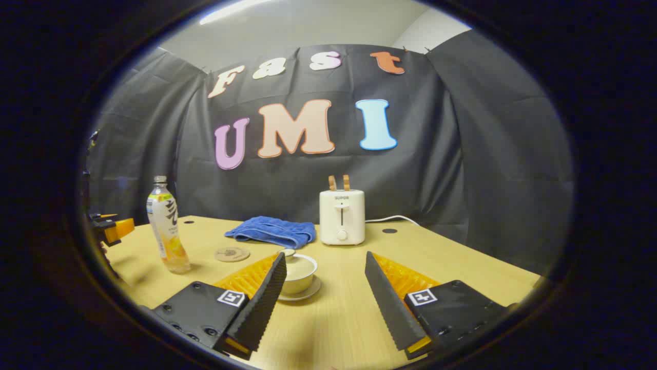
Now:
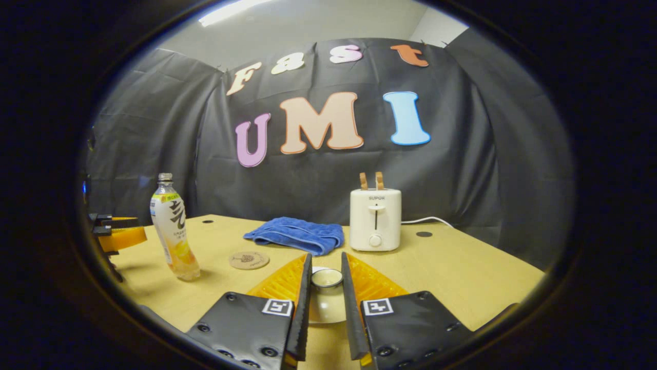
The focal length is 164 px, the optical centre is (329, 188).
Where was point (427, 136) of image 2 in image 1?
[394, 142]
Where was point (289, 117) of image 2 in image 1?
[267, 122]
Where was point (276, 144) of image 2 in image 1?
[253, 148]
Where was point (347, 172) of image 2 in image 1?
[319, 175]
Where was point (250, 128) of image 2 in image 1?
[229, 132]
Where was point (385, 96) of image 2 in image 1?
[357, 104]
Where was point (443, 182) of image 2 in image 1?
[409, 184]
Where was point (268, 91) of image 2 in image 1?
[248, 96]
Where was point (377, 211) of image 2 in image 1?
[342, 209]
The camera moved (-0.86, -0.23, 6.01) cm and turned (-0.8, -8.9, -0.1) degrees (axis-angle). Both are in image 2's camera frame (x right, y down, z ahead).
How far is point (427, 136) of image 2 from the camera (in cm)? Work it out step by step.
In image 1: (394, 142)
Lens distortion: too large to triangulate
Depth ≈ 59.7 cm
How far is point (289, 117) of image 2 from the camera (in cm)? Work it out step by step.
In image 1: (267, 122)
Lens distortion: too large to triangulate
Depth ≈ 75.6 cm
